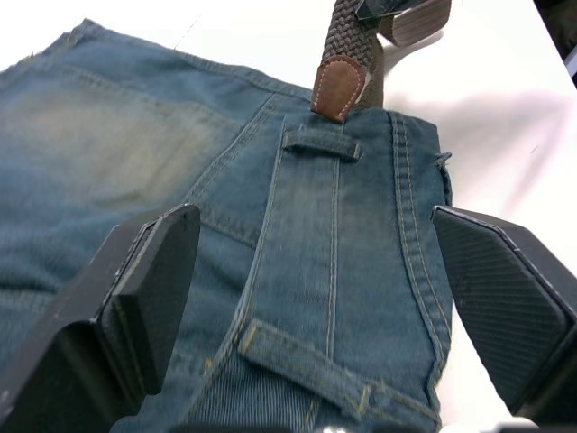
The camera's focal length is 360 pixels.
The surface at column 155, row 249 is how far from the camera?
A. 3.5 centimeters
B. 6.9 centimeters
B
Okay, the surface at column 58, row 87 versus the surface at column 408, row 364: which one's closer to the camera?
A. the surface at column 58, row 87
B. the surface at column 408, row 364
B
Find the depth of the surface at column 137, row 314.
A. 6.1 centimeters
B. 4.3 centimeters
A
What's the straight distance from the surface at column 314, row 291 over to the surface at column 205, row 121?
A. 17.1 centimeters
B. 8.8 centimeters
A
How far into the scene is the surface at column 173, row 198, counting from the camera?
A. 52.5 centimeters
B. 24.7 centimeters
B
What distance is the surface at column 205, row 121 from the camera at?
A. 20.5 centimeters
B. 29.2 centimeters
C. 41.5 centimeters
D. 58.9 centimeters
B
